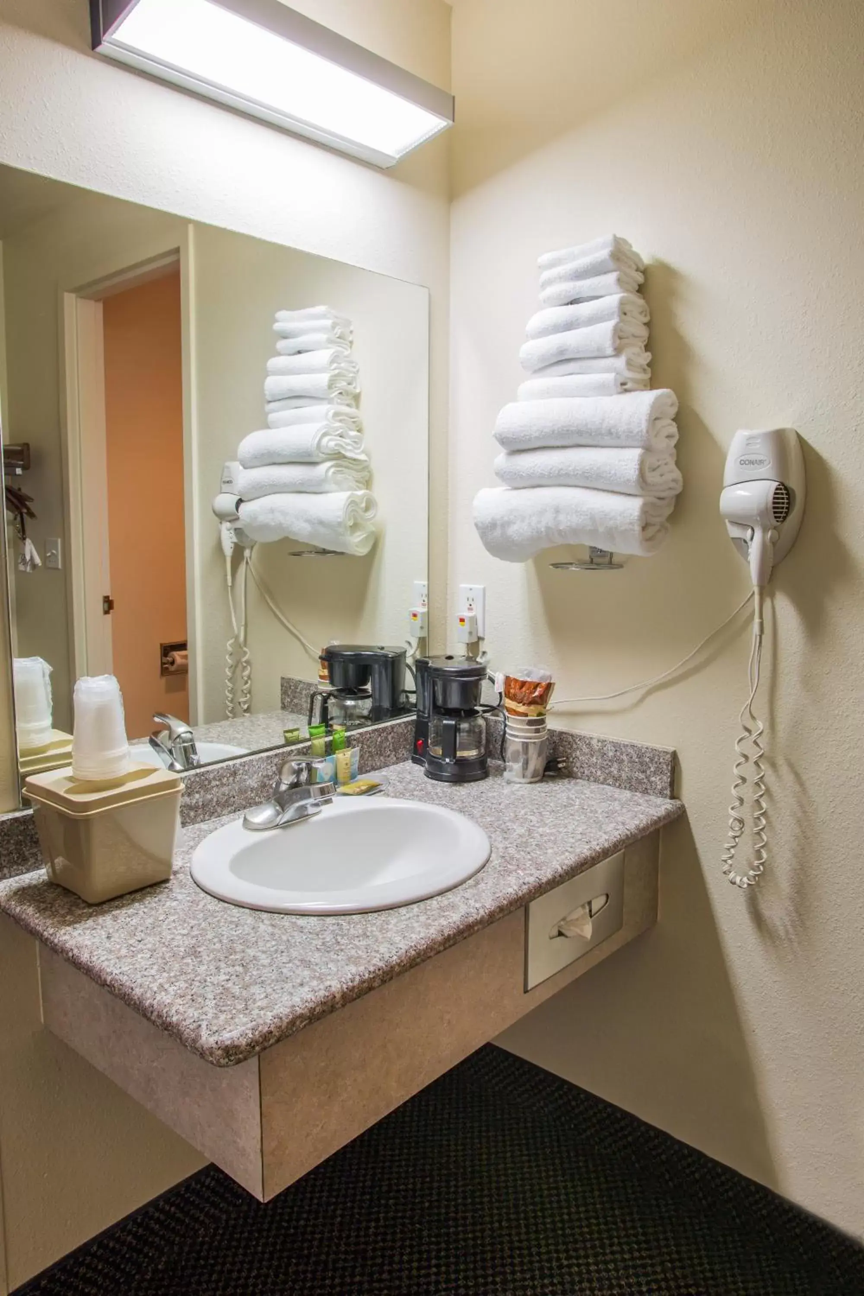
Give me a length estimate for the black coffee maker @ column 449, row 719.
(A) 0.48m
(B) 0.31m
(C) 0.13m
(D) 0.20m
Answer: D
How much is the width of the coiled white cord @ column 741, row 773?
(A) 0.08m
(B) 0.04m
Answer: B
Roughly how long would you say the coiled white cord @ column 741, row 773 is?
(A) 0.43m
(B) 0.93m
Answer: A
